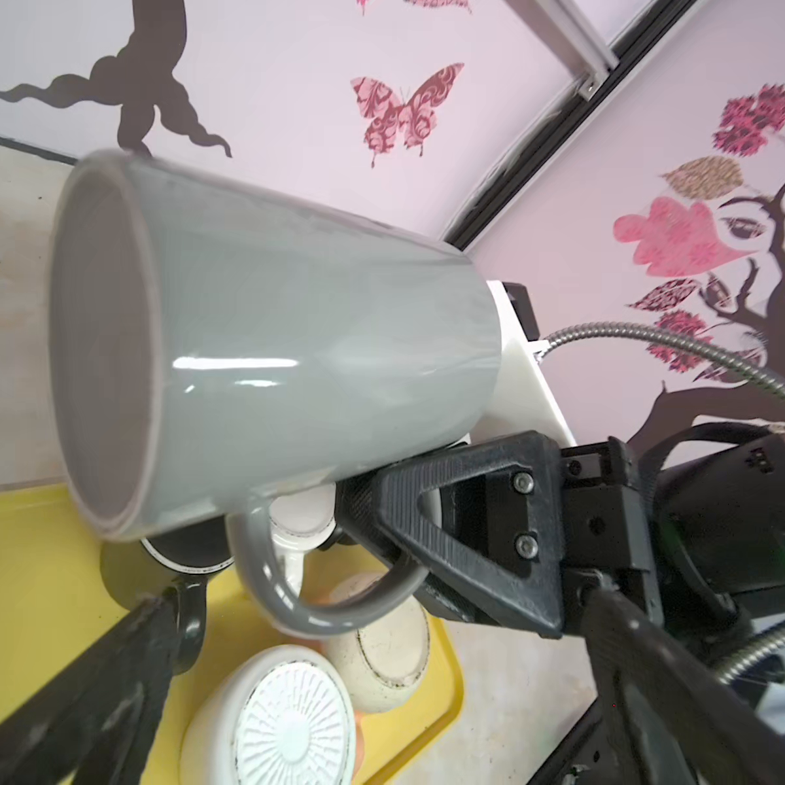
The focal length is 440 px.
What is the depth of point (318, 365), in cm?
9.1
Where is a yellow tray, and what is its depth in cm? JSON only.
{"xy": [11, 600], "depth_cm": 27.9}
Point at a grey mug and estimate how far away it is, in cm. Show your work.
Position in the image: (277, 341)
Opposite edges: (203, 519), (306, 202)
Size in pixels = √((306 − 203)² + (519 − 202)²) = 333 px
Actual size ≈ 6.9 cm
Distance from the camera = focal length × actual size ÷ size in pixels = 440 × 6.9 ÷ 333 = 9.1 cm
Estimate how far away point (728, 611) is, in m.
0.20
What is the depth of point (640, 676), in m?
0.08
